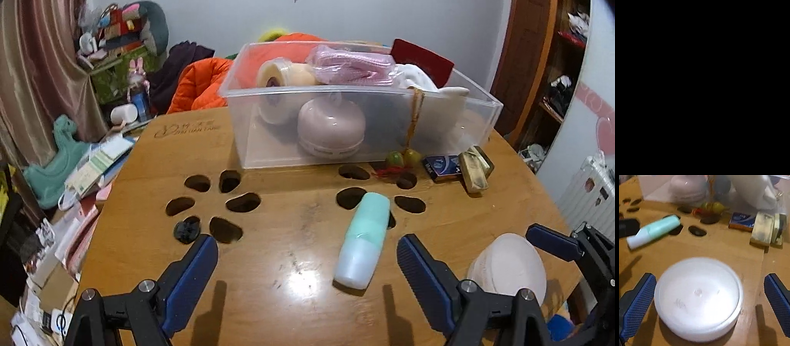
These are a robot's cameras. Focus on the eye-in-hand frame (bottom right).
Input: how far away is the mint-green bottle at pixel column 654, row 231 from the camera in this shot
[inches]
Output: 7.0 inches.
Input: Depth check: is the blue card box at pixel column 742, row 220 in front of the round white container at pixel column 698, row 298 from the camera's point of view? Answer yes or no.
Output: No.
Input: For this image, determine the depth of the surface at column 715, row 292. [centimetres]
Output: 10.4 centimetres.
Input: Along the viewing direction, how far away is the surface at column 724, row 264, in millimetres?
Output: 116 millimetres.
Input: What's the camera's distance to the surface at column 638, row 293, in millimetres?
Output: 88 millimetres.
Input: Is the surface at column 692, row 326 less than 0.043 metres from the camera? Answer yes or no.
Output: No.
